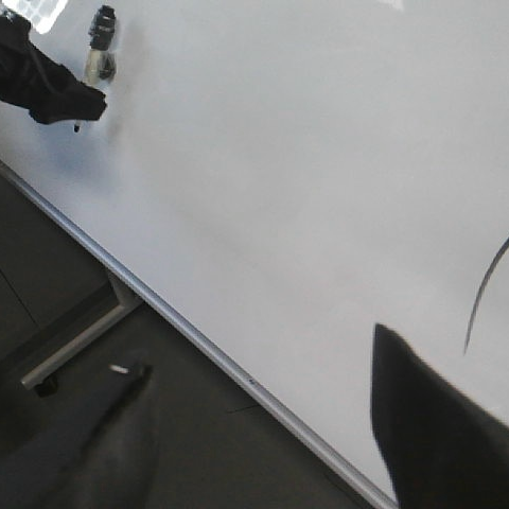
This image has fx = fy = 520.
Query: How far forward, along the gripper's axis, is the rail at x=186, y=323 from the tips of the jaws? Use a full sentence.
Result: The axial distance from the jaws to the rail at x=186, y=323 is 39.1cm.
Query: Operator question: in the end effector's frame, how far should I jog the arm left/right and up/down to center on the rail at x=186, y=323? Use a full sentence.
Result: Aligning the claw with the rail at x=186, y=323 in the end effector's frame takes 8.2cm to the left and 20.5cm down.
